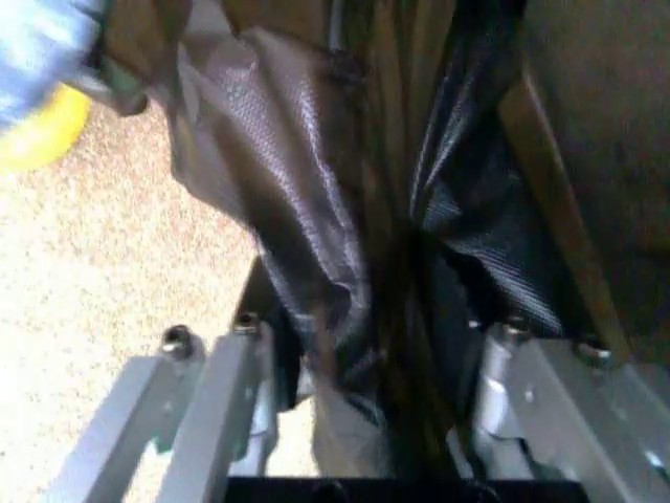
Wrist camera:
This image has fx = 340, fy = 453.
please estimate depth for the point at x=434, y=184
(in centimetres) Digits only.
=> 11.0
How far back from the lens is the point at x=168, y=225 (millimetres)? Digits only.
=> 311
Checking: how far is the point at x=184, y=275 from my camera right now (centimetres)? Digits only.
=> 31.5
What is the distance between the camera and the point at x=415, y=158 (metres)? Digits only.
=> 0.111
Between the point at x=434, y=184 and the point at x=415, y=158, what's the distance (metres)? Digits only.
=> 0.009
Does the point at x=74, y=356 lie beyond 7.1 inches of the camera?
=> yes
